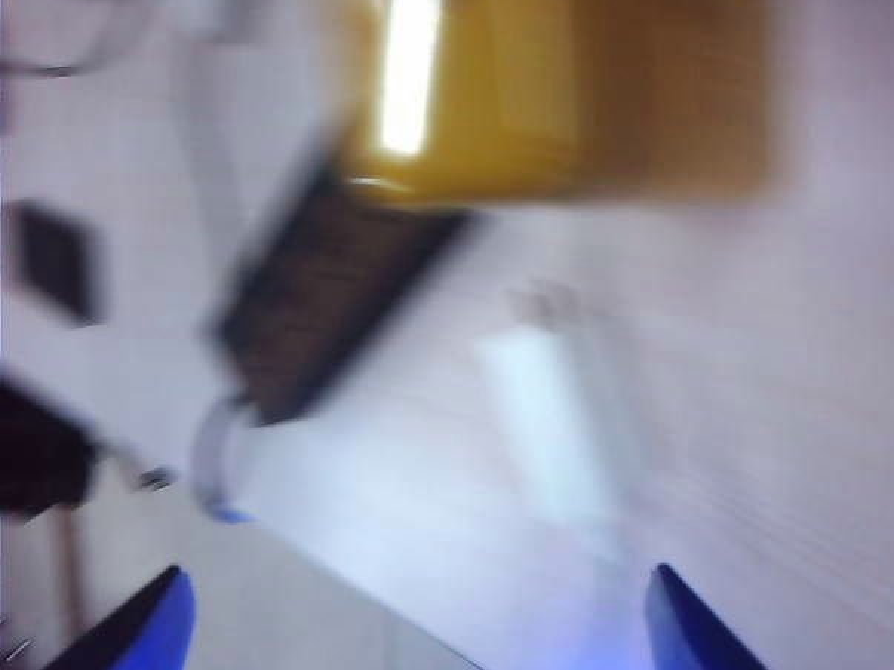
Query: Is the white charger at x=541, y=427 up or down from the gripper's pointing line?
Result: Down.
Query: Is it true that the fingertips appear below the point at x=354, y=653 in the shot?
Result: No.
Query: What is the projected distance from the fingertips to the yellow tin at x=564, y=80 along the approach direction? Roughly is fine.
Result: 65 mm.
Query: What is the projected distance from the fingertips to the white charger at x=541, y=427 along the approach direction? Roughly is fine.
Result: 159 mm.
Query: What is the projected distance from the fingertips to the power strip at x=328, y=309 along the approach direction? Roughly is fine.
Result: 211 mm.
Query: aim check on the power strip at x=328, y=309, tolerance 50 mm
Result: No.
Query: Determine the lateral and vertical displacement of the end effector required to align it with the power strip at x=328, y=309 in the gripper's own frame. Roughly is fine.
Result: Left 69 mm, then down 84 mm.
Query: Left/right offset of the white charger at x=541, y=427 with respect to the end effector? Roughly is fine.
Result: Right 31 mm.
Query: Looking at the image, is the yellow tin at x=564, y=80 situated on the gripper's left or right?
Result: Right.
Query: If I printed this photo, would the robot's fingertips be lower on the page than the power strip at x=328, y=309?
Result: Yes.
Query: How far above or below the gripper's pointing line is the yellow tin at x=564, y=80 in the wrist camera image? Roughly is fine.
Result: Up 54 mm.
